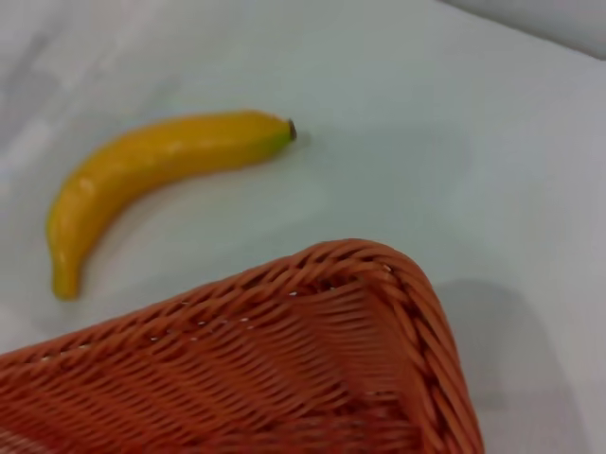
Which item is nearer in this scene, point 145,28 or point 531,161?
point 531,161

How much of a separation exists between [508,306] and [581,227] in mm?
58

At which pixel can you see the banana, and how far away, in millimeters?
[152,170], 352 millimeters

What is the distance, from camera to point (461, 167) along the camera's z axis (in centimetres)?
33.6

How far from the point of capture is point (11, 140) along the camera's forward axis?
449 millimetres

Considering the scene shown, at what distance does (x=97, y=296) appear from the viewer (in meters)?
0.36

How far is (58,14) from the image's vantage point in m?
0.50

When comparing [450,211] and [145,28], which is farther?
[145,28]

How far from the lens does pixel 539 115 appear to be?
1.112 feet

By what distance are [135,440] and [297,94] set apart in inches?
9.36

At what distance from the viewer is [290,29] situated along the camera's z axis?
423mm

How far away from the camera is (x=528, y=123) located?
33.8cm

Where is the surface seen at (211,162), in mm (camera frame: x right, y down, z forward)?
(-60, -41, 353)

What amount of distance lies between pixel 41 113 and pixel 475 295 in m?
0.36

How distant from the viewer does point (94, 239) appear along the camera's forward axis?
369 millimetres

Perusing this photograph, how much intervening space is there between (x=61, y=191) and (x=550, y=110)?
29.6cm

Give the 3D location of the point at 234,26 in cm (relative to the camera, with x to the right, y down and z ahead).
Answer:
(-5.7, -15.4, 43.9)
